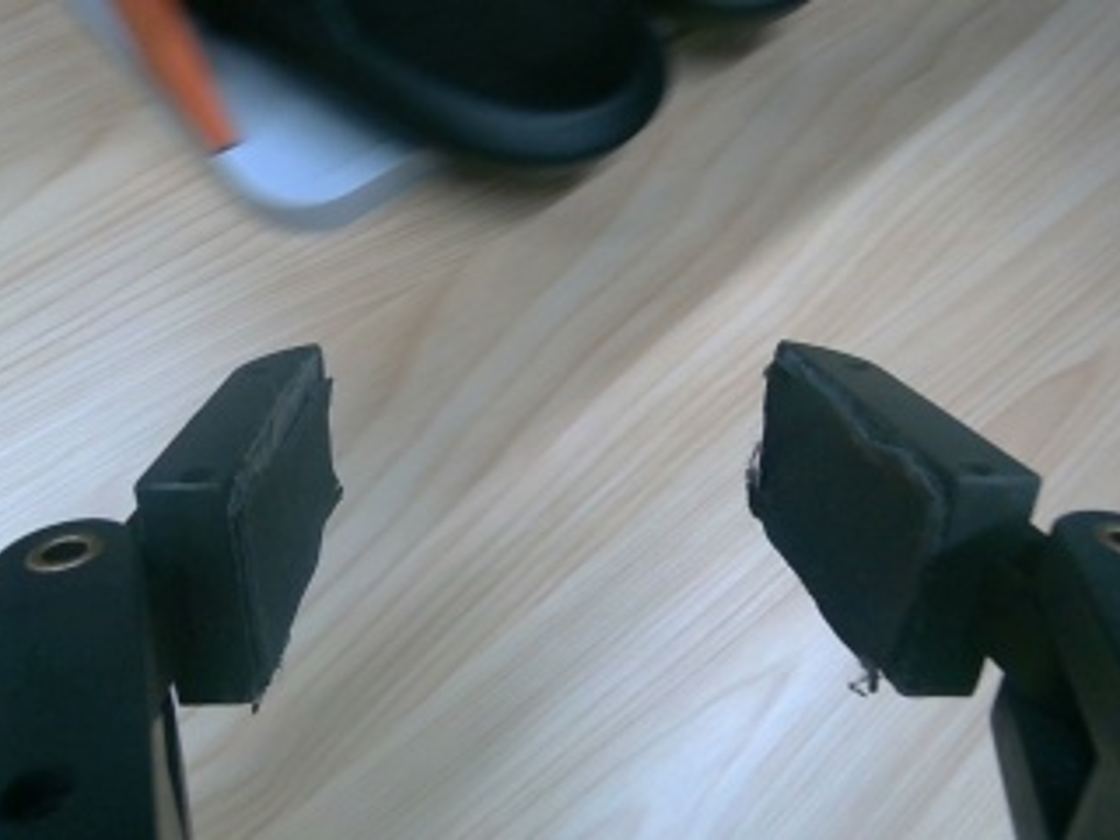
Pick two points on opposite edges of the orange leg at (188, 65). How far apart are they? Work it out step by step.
Actual size ≈ 1.4 cm
Opposite edges: (156, 82), (206, 57)
Size in pixels = √((206 - 156)² + (82 - 57)²) = 56 px
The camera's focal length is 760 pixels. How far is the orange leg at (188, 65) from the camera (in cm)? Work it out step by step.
Distance = focal length · actual size / size in pixels = 760 · 1.4 / 56 = 19.0 cm
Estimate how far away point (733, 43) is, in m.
0.27
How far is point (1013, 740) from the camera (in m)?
0.07
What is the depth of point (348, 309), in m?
0.20
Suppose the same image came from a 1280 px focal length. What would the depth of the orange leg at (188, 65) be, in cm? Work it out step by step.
Distance = focal length · actual size / size in pixels = 1280 · 1.4 / 56 = 32.0 cm
